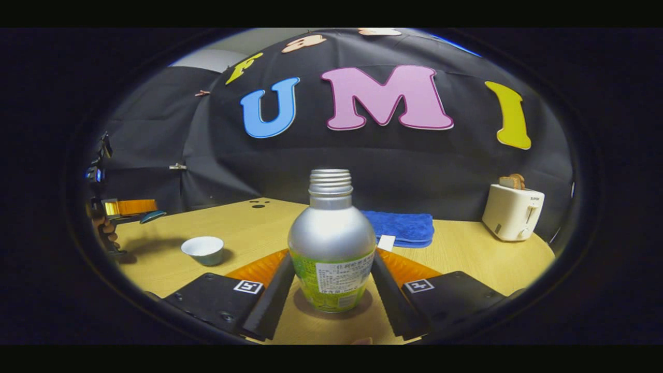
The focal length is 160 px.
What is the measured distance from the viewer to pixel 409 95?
29.3 centimetres

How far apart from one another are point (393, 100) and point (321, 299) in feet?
1.655

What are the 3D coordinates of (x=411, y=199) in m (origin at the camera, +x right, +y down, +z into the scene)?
(0.243, 0.001, 0.435)

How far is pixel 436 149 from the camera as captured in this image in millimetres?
336

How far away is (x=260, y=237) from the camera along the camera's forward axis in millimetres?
344

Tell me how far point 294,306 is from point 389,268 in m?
0.132

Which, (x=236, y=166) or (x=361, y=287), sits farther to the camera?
(x=236, y=166)

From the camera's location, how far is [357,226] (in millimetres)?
108

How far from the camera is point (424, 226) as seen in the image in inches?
13.72

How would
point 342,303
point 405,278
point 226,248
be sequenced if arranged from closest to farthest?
1. point 405,278
2. point 342,303
3. point 226,248

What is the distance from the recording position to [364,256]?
10.6 cm

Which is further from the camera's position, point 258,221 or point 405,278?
point 258,221

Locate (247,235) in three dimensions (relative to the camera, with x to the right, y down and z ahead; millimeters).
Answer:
(-213, 106, 342)

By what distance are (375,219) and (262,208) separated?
0.425 meters

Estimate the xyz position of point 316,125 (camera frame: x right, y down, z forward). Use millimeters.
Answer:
(-51, -275, 459)

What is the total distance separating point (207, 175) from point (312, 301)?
2.643ft

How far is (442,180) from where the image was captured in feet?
1.193

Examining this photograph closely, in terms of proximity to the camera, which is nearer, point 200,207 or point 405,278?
point 405,278

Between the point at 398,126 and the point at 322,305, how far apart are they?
0.466 m

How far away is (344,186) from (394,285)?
0.086 metres

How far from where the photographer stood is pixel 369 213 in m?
0.463

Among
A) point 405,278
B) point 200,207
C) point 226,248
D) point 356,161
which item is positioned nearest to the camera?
point 405,278

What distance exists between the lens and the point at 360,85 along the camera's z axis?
0.336m
